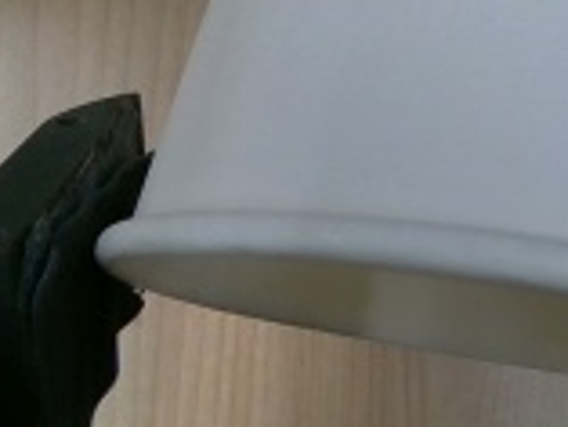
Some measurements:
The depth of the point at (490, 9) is 5.2 centimeters.
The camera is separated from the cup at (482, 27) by 5.2 centimeters.
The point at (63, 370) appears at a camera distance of 7.8 centimeters.
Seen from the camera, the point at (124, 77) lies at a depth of 21.6 centimeters.
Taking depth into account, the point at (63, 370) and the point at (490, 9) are 5.2 centimeters apart.
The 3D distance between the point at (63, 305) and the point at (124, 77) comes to 14.8 centimeters.
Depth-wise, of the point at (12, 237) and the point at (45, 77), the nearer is the point at (12, 237).
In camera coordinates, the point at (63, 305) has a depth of 7.7 centimeters.
